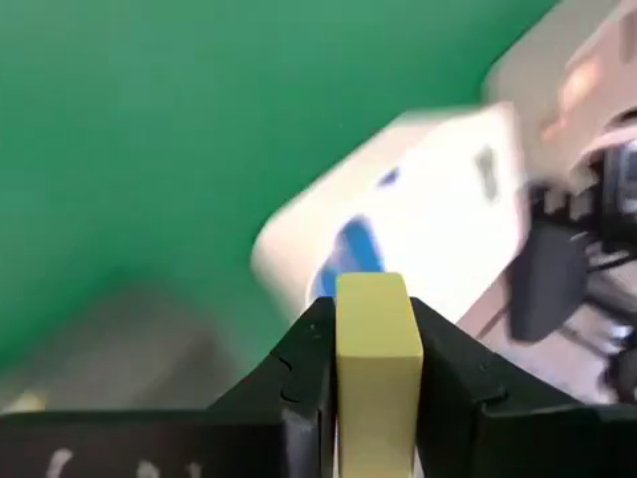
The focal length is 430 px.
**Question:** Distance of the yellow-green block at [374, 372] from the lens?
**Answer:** 2.9 in

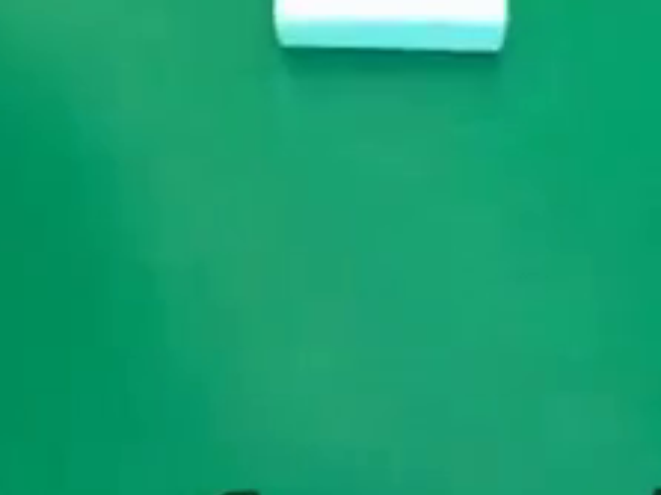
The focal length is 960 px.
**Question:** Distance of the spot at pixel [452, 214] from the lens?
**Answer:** 10.1 in

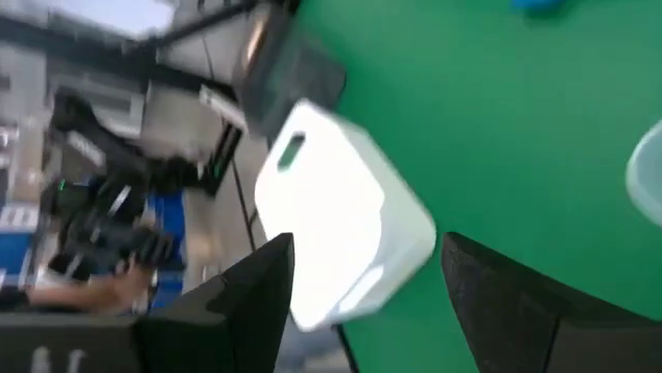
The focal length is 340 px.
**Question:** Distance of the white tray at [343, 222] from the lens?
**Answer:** 15.3 in

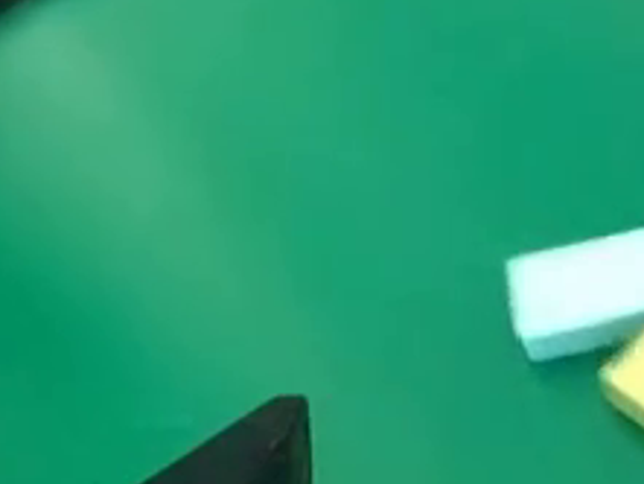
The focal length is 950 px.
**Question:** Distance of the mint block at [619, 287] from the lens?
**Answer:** 10.2 in

